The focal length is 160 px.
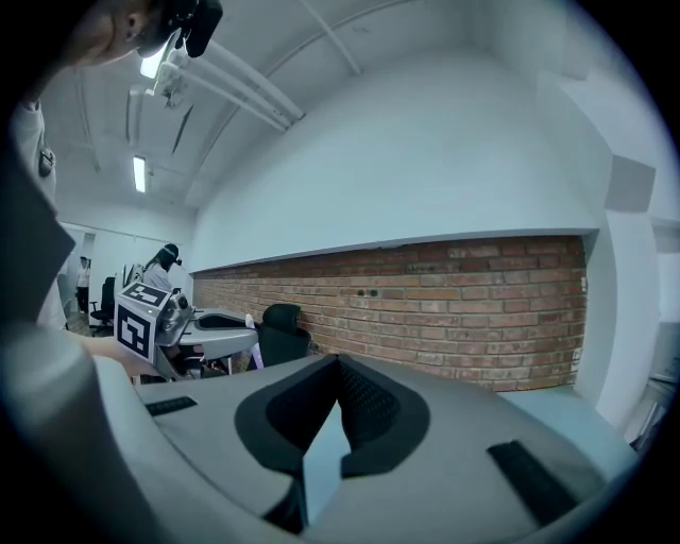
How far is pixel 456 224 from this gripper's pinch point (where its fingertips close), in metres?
0.61

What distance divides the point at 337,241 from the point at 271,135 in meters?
1.81

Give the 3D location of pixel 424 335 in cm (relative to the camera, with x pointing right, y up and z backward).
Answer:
(37.0, -27.9, -62.3)

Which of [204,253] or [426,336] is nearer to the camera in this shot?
[426,336]

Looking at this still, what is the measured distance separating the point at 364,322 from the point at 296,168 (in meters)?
1.15

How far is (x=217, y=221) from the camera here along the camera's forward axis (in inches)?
81.83

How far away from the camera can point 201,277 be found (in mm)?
2838

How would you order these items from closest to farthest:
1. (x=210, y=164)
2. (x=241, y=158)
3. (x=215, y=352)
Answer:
(x=215, y=352)
(x=241, y=158)
(x=210, y=164)

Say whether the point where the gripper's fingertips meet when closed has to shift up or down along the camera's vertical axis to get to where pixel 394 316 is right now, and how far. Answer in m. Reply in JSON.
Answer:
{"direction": "down", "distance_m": 0.156}

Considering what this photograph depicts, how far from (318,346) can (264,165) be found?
1.77 metres

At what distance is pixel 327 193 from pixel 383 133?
0.45 m

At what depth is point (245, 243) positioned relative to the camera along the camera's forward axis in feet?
4.44

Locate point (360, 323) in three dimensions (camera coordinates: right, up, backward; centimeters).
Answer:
(10.9, -27.0, -79.7)

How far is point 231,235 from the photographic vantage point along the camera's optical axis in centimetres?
161.6

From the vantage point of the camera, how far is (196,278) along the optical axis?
126.04 inches

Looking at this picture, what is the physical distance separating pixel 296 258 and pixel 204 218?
328.8 centimetres

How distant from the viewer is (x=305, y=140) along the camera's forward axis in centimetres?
105.9

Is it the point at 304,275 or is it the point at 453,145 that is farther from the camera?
the point at 304,275

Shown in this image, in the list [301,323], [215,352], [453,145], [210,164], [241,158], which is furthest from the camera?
[210,164]

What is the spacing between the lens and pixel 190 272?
310.4 cm

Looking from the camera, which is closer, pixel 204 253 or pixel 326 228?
pixel 326 228

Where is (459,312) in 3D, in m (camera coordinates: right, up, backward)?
(0.491, -0.171, -0.556)

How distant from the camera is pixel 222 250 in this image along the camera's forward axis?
1744 mm

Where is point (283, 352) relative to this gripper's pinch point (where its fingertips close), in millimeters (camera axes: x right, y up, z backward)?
(-331, -434, -768)

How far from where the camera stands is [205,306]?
246.9 centimetres

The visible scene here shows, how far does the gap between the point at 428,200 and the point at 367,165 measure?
0.38m

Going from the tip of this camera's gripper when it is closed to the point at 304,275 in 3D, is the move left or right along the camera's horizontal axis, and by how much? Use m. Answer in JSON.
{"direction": "left", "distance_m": 0.228}
